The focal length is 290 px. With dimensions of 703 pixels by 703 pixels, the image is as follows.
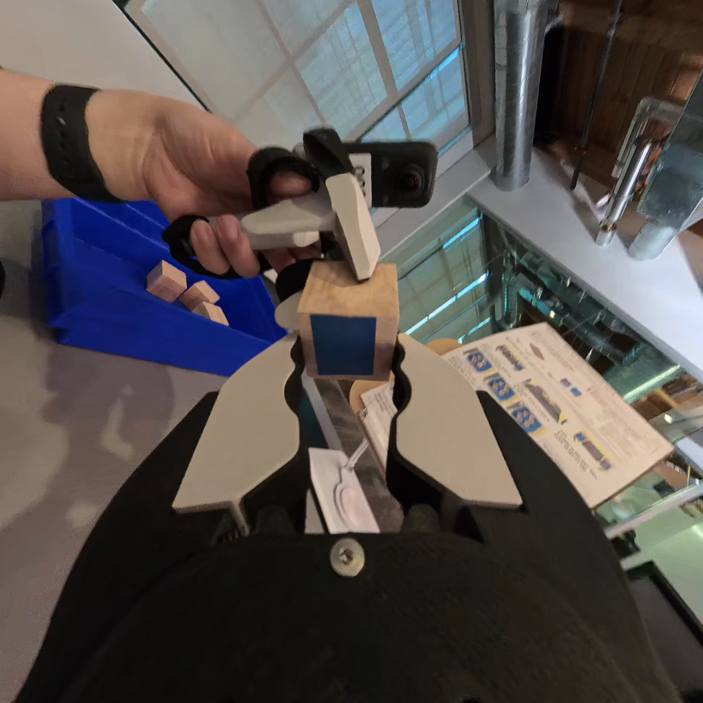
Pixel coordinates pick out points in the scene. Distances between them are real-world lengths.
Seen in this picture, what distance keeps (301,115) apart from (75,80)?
1460 mm

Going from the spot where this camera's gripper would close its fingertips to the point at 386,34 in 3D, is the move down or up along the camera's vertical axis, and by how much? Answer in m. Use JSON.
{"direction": "up", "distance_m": 2.448}

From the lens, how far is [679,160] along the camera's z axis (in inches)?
65.33

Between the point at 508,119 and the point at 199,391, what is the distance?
3.252 meters

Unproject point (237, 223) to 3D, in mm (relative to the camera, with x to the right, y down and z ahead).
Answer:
(-74, -83, 191)

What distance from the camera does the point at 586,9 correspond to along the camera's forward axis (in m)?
1.919

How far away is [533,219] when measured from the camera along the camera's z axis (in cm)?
287.1

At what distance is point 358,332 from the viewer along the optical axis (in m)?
0.116

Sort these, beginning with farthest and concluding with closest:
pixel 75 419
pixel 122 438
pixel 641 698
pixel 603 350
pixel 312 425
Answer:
pixel 603 350, pixel 312 425, pixel 122 438, pixel 75 419, pixel 641 698

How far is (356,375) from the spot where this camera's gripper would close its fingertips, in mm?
22

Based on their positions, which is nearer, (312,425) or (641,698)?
(641,698)

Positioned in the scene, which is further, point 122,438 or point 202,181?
point 122,438

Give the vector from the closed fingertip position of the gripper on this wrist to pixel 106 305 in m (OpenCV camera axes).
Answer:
(-0.224, -0.036, 0.126)

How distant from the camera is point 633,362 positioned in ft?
10.979

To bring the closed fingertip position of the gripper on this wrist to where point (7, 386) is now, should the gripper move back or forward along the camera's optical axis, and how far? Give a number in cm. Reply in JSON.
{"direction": "forward", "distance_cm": 8.9}

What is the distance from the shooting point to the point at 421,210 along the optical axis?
336.7 centimetres

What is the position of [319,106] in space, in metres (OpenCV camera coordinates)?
(-0.268, -2.049, 2.469)

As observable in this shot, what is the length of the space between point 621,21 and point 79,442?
322.5 cm

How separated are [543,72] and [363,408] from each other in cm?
372.4

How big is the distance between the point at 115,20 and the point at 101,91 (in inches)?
100.97

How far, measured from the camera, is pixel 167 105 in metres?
0.181

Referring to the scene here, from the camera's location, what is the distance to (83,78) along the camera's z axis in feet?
5.857

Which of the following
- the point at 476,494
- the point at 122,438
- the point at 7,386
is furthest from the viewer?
the point at 122,438

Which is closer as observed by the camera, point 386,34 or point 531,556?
point 531,556

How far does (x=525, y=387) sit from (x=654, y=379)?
4074mm

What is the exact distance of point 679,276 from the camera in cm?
223.0

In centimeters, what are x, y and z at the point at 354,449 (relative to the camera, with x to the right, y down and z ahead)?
(1.3, 36.4, 109.9)
